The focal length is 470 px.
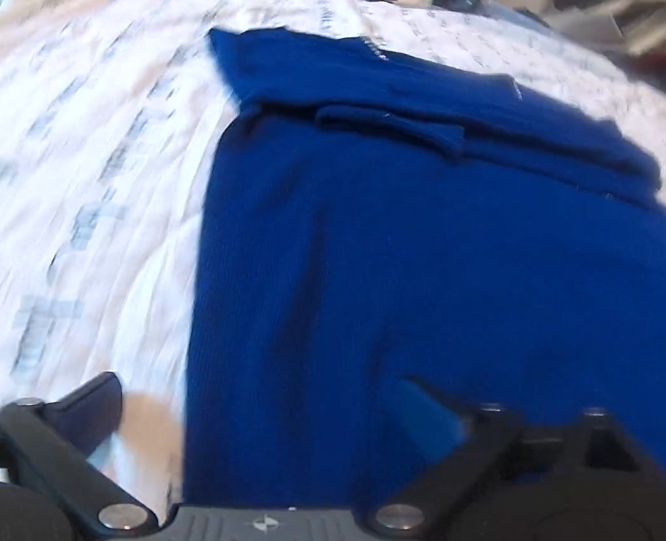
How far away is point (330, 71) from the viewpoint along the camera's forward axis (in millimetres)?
373

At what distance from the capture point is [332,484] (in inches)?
5.72

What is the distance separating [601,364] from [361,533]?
0.667 ft

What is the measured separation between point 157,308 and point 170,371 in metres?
0.03

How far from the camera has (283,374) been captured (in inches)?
6.64

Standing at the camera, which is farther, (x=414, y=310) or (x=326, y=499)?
(x=414, y=310)

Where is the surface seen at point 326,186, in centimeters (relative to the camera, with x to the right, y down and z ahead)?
(-0.3, -4.6, 25.6)

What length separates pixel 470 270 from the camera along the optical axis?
0.24m

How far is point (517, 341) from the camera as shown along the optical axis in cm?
20.9

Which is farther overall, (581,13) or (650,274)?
(581,13)

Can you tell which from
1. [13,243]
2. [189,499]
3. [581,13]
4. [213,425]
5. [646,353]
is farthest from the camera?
[581,13]

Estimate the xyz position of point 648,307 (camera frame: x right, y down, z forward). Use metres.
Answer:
(0.207, 0.024, 0.257)

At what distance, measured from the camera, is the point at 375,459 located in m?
0.15

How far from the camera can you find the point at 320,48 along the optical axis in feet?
1.36

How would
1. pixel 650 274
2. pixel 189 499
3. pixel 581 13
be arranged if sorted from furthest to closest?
pixel 581 13, pixel 650 274, pixel 189 499

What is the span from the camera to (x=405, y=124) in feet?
1.04

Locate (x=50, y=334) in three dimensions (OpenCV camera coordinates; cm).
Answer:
(-10.5, 2.5, 15.5)

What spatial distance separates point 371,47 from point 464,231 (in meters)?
0.28

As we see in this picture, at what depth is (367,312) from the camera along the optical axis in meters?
0.20

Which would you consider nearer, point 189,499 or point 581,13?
point 189,499

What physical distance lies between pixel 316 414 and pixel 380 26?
542 millimetres

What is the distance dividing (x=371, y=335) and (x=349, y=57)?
1.036 ft

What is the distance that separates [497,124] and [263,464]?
32.4cm
